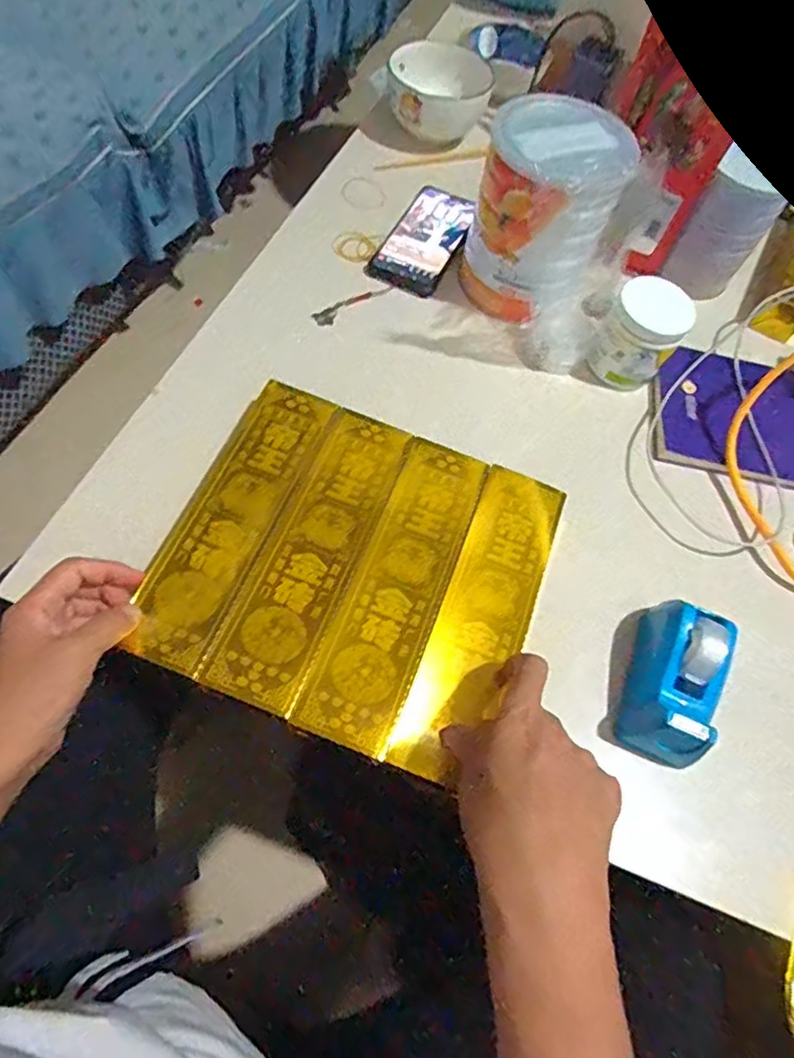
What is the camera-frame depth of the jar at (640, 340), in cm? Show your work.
Edge pixels: (675, 285), (598, 382)
Real span parallel to the image plane ≈ 11.8 cm
Apparent span = √((675 - 598)² + (382 - 285)²) = 124 px
Focal length ≈ 600 px
Depth = focal length × real span / apparent span = 600 × 11.8 / 124 = 57.1 cm
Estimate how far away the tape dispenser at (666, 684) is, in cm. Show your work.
Edge pixels: (697, 607), (654, 762)
Real span parallel to the image plane ≈ 11.7 cm
Apparent span = √((697 - 654)² + (762 - 607)²) = 161 px
Depth = focal length × real span / apparent span = 600 × 11.7 / 161 = 43.6 cm
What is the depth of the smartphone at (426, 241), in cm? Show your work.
Edge pixels: (449, 193), (392, 287)
Real span parallel to the image plane ≈ 12.1 cm
Apparent span = √((449 - 392)² + (287 - 193)²) = 110 px
Depth = focal length × real span / apparent span = 600 × 12.1 / 110 = 66.0 cm
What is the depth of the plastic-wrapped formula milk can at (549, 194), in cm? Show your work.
Edge pixels: (577, 98), (520, 324)
Real span parallel to the image plane ≈ 22.2 cm
Apparent span = √((577 - 520)² + (324 - 98)²) = 233 px
Depth = focal length × real span / apparent span = 600 × 22.2 / 233 = 57.2 cm
